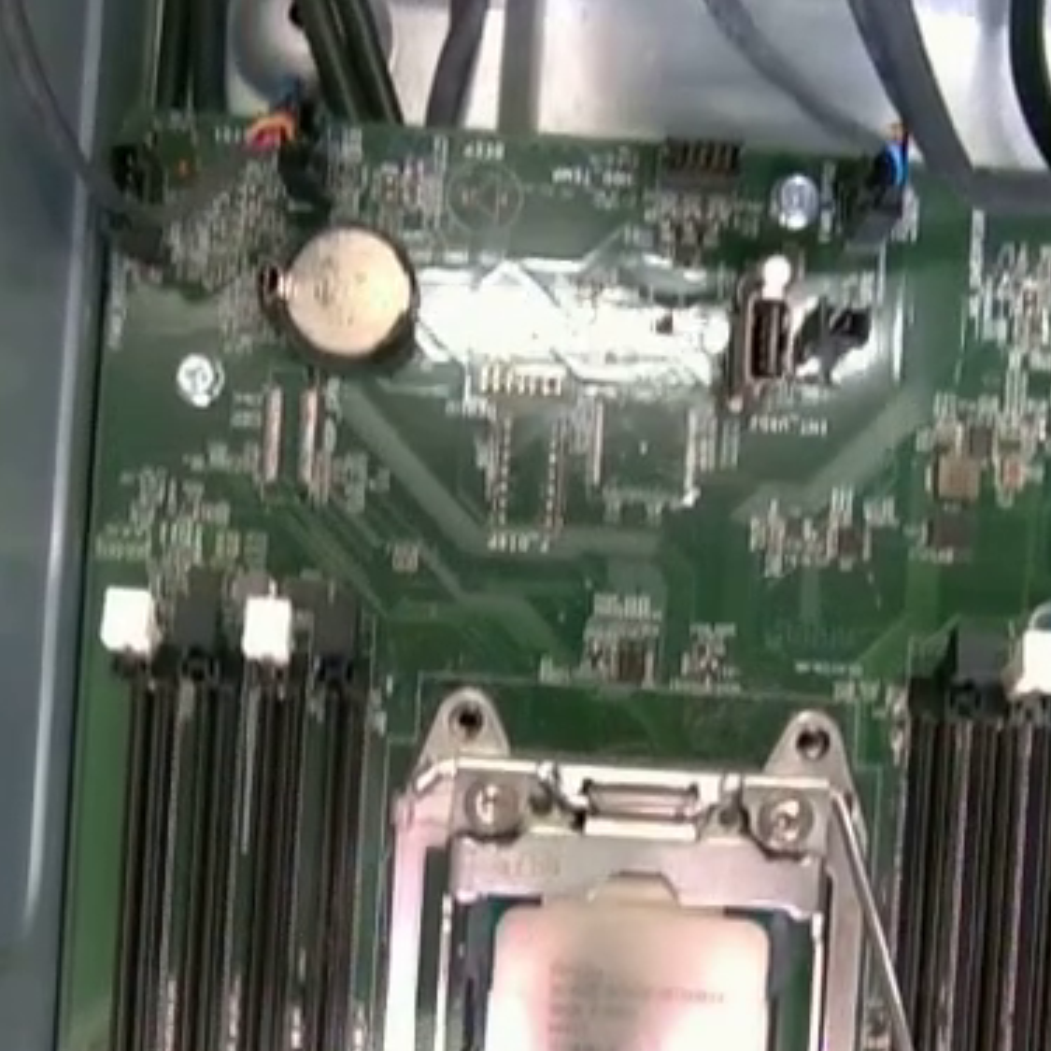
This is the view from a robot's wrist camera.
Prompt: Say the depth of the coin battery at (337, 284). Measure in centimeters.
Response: Somewhere near 17.3cm.

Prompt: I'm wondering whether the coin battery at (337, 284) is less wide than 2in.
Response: Yes.

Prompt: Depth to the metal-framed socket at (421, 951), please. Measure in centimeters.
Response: Its depth is about 17.7cm.

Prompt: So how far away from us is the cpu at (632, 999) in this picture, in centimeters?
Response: It's roughly 17.1cm from the lens.

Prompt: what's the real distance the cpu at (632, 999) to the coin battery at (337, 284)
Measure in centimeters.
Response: approx 12.0cm

